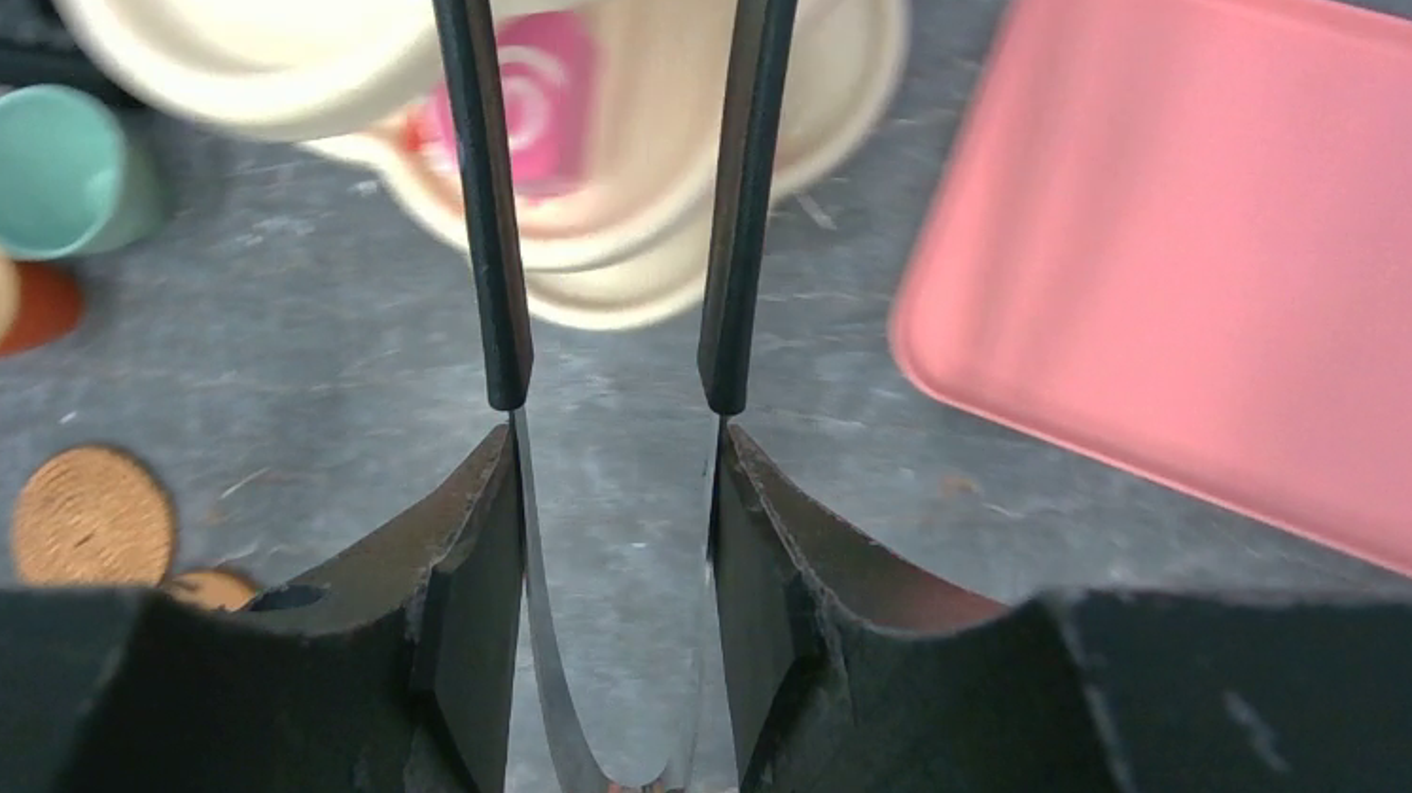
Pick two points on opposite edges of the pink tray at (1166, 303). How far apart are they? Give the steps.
Actual size: about 21.9 cm
Edges: (1152, 477), (1328, 3)
Apparent size = sqrt((1328 - 1152)^2 + (477 - 3)^2) = 506 px
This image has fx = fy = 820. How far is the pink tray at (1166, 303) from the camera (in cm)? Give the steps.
Distance = focal length * actual size / apparent size = 820 * 21.9 / 506 = 35.5 cm
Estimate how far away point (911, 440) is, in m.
0.384
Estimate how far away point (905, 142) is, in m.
0.389
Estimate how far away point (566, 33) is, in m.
0.256
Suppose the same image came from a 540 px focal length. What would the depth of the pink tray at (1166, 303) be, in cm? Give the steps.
Distance = focal length * actual size / apparent size = 540 * 21.9 / 506 = 23.4 cm
